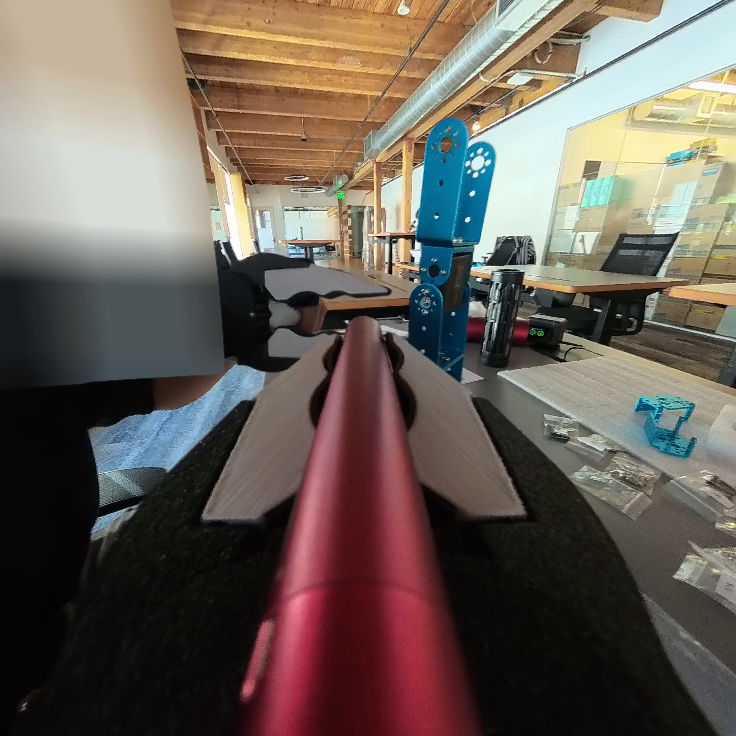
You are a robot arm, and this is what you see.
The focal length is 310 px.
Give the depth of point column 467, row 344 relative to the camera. Depth: 0.748 metres.
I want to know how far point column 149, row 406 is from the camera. Maybe 0.377 metres.
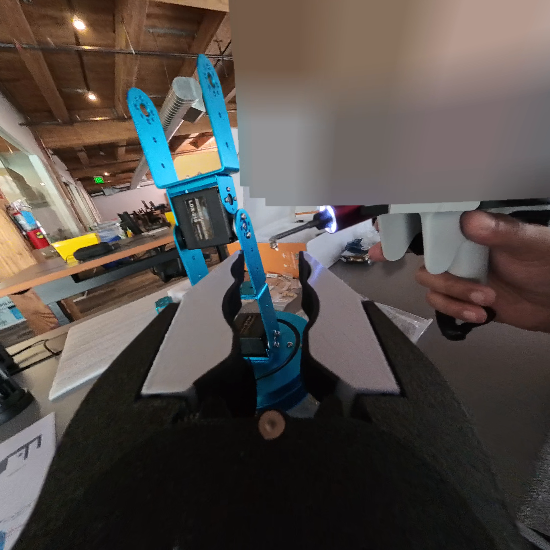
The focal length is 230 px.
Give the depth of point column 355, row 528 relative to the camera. Depth: 0.038 metres.
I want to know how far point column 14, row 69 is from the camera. Maybe 3.710 metres.
